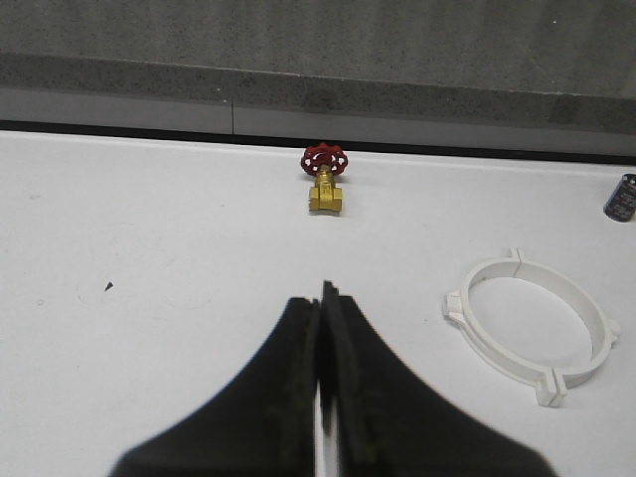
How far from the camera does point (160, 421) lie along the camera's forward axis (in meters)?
0.332

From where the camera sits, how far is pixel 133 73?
52.7 centimetres

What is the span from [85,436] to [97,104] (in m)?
0.376

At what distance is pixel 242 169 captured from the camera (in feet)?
1.823

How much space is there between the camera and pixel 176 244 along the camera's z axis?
458 mm

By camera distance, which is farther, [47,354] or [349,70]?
[349,70]

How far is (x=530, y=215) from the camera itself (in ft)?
1.765

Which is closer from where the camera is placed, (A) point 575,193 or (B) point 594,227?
(B) point 594,227

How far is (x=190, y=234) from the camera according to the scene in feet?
1.544

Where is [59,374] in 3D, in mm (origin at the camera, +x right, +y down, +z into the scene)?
(-186, 113, 352)

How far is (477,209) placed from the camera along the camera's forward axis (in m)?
0.538

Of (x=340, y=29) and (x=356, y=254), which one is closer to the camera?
(x=356, y=254)

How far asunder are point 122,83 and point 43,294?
24.9cm

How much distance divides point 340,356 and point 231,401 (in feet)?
0.085

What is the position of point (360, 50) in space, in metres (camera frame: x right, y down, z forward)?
(0.051, -0.204, 0.599)

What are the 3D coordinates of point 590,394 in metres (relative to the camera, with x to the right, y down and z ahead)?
(0.208, 0.136, 0.376)

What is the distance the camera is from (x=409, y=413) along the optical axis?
0.228 ft

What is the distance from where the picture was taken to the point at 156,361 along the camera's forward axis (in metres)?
0.366

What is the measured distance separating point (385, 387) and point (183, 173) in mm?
496

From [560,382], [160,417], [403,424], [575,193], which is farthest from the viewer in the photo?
[575,193]

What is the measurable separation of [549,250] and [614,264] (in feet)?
0.208

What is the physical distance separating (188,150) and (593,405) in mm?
470

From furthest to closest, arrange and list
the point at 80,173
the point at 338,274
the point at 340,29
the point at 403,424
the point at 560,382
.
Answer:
the point at 340,29
the point at 80,173
the point at 338,274
the point at 560,382
the point at 403,424
